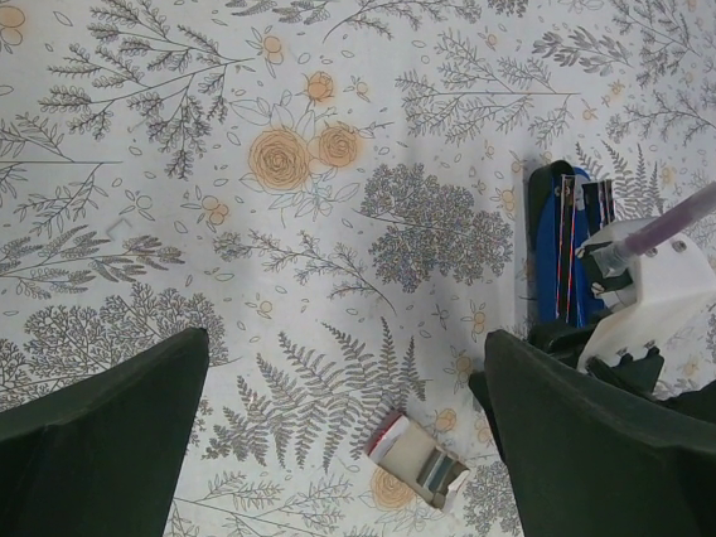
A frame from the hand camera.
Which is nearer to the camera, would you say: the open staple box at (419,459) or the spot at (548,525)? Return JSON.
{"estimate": "spot at (548,525)"}

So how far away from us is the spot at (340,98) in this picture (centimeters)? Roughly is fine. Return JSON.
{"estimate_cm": 32}

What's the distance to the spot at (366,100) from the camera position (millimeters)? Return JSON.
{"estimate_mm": 331}

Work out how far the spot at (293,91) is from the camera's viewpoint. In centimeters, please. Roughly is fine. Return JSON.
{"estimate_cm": 31}

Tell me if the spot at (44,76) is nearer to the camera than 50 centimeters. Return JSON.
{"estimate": true}

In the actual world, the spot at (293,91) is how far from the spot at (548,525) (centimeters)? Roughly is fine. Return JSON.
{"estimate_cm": 28}

